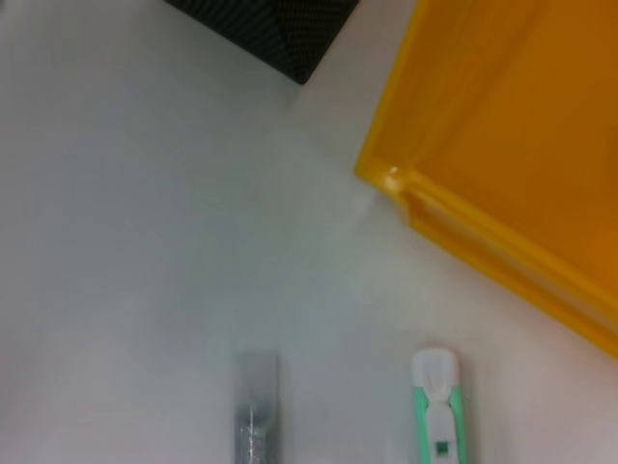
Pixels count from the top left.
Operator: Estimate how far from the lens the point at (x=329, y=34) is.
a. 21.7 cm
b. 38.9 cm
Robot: a
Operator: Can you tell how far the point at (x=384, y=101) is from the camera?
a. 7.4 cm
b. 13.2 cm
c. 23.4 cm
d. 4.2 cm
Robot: b
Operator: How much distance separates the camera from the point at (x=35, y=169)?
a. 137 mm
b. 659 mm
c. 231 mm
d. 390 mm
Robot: c
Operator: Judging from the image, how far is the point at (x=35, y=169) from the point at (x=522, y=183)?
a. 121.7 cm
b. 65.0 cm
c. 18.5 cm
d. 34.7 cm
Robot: c
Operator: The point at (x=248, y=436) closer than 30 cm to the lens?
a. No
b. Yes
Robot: b
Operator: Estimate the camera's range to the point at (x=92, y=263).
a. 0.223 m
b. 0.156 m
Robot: a
